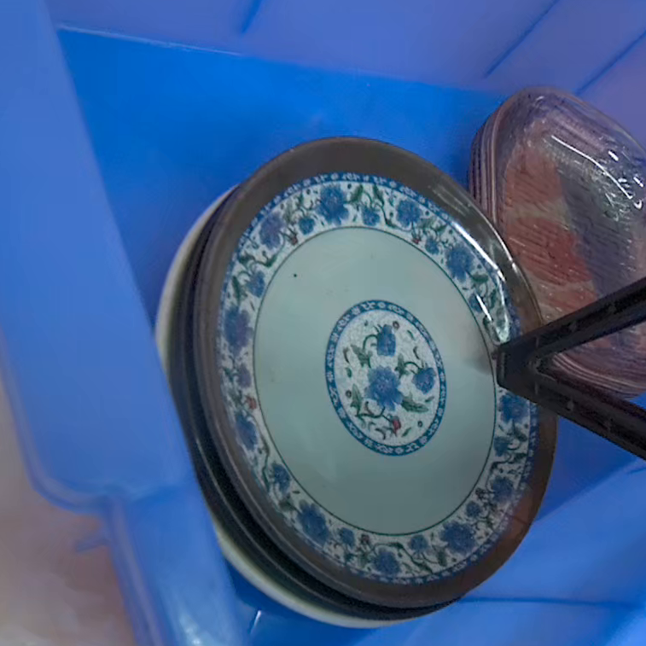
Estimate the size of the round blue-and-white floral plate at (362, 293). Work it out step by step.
Real size ≈ 14.4 cm
Edge pixels: (333, 139), (409, 606)
Apparent size = √((409 − 333)² + (606 − 139)²) = 473 px
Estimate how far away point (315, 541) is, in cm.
16.4
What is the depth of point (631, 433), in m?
0.191
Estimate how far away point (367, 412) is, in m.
0.197
